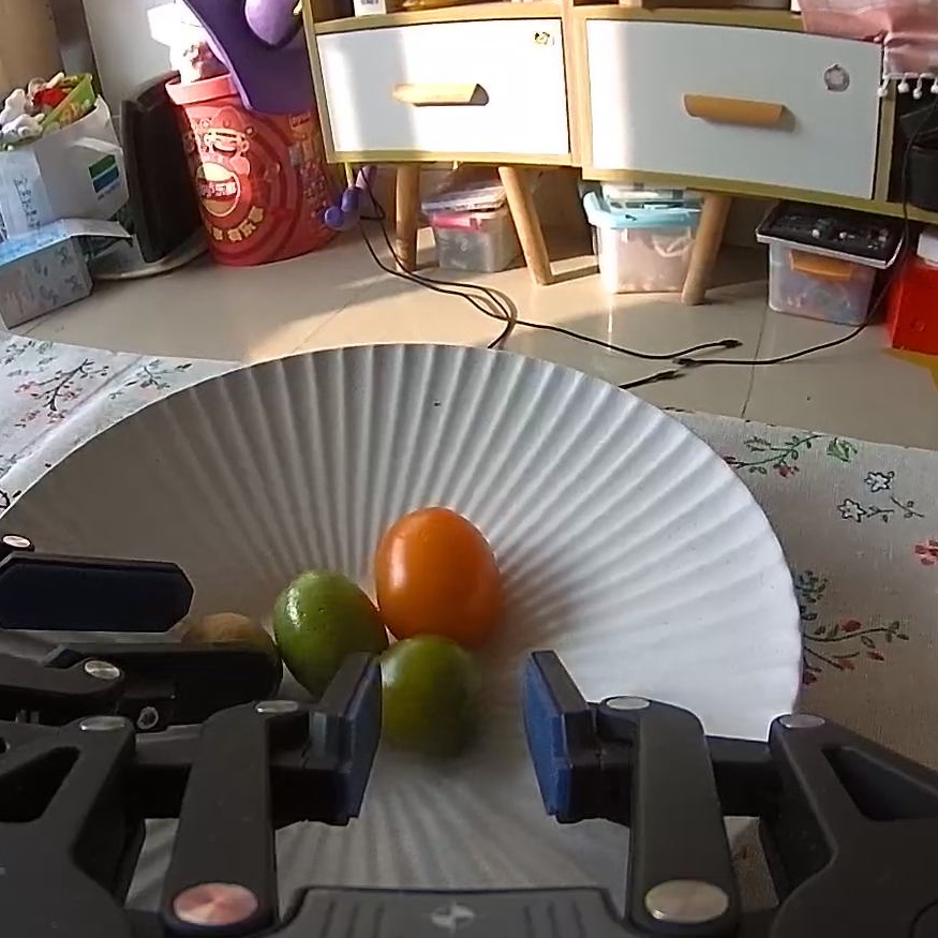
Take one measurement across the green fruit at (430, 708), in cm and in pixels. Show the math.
Physical size ≈ 2.6 cm
Opposite edges: (430, 636), (430, 754)
Size in pixels = 754 - 636 = 118 px
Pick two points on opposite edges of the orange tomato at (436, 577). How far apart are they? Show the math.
Physical size ≈ 3.0 cm
Opposite edges: (375, 577), (500, 577)
Size in pixels = 500 - 375 = 125 px
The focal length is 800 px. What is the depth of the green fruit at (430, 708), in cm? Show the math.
Depth = focal length × physical size / size in pixels = 800 × 2.6 / 118 = 17.6 cm
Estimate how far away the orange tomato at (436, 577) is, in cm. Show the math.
Depth = focal length × physical size / size in pixels = 800 × 3.0 / 125 = 19.2 cm
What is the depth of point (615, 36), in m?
0.811
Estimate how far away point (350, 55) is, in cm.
96.2
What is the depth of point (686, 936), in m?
0.052
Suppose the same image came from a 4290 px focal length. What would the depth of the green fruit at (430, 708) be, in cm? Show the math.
Depth = focal length × physical size / size in pixels = 4290 × 2.6 / 118 = 94.5 cm
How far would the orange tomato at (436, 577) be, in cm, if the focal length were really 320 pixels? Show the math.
Depth = focal length × physical size / size in pixels = 320 × 3.0 / 125 = 7.7 cm
